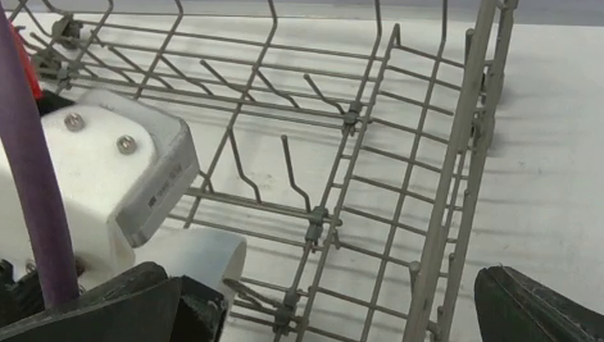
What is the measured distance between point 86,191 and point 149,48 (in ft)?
1.619

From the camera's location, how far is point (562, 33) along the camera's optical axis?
1.771 feet

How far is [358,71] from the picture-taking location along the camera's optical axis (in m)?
0.554

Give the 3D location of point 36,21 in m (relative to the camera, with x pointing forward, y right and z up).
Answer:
(0.633, -0.289, 0.163)

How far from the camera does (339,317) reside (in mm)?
437

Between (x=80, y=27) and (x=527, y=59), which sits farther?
(x=80, y=27)

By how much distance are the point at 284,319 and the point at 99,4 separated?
445mm

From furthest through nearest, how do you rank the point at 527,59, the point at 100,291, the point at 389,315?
the point at 527,59, the point at 389,315, the point at 100,291

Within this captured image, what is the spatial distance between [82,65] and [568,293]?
1.739 feet

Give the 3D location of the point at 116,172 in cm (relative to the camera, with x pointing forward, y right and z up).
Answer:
(17.0, -5.5, -0.1)

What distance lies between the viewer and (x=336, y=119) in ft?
1.756

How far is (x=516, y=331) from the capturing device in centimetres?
11.4

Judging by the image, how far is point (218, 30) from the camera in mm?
620

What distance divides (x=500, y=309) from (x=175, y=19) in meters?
0.583

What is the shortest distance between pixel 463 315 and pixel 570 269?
0.302 feet

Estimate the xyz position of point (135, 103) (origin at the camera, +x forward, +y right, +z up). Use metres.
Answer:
(0.185, -0.054, 0.022)

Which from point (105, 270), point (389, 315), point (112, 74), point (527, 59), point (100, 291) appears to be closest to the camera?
point (100, 291)

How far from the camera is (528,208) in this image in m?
0.454

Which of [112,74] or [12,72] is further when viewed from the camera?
[112,74]

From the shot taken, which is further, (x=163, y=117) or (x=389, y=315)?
(x=389, y=315)

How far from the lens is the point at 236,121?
561mm

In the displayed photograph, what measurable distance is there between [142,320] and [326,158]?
0.400 metres

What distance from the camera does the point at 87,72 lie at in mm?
629
